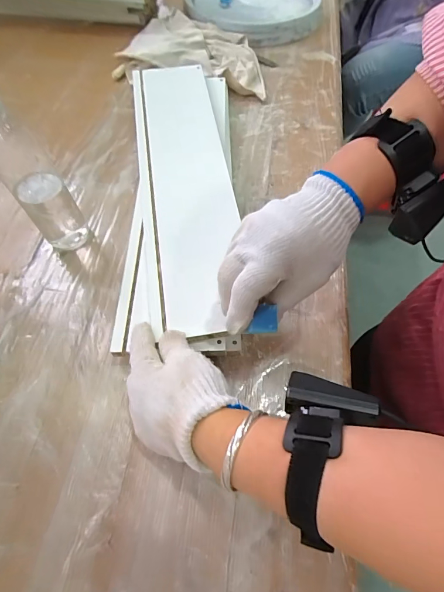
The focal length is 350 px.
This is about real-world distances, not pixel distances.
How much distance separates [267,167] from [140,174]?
0.630 feet

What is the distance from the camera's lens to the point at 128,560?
0.280 meters

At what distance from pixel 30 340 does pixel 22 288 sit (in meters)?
0.074

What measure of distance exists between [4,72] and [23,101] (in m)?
0.080

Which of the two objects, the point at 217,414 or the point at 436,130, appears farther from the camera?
the point at 436,130

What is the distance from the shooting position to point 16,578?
10.86 inches

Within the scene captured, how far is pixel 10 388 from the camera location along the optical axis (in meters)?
0.365

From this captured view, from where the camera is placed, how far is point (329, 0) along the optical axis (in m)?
0.968

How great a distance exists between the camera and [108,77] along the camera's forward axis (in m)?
0.673

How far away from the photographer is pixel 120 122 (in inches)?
24.01

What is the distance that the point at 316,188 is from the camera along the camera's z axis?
302 mm

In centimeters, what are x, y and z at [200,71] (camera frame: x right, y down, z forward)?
(-3.5, -38.4, 63.8)

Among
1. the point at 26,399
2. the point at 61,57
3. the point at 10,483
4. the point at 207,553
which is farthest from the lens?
the point at 61,57

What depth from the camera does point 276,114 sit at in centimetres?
62.2

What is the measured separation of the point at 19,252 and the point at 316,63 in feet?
2.094

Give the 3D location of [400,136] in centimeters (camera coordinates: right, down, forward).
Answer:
(14.4, -12.6, 28.3)

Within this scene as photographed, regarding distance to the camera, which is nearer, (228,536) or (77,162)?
(228,536)

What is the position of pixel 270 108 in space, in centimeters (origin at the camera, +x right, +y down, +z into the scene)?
(8.6, -32.3, 63.1)

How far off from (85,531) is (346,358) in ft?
0.986

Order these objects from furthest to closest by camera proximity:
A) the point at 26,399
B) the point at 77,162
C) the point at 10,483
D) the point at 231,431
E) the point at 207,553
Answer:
the point at 77,162 > the point at 26,399 > the point at 10,483 > the point at 207,553 > the point at 231,431

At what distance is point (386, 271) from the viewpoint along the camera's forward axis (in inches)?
48.71

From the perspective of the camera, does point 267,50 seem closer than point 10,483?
No

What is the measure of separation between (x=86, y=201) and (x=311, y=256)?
37.6 cm
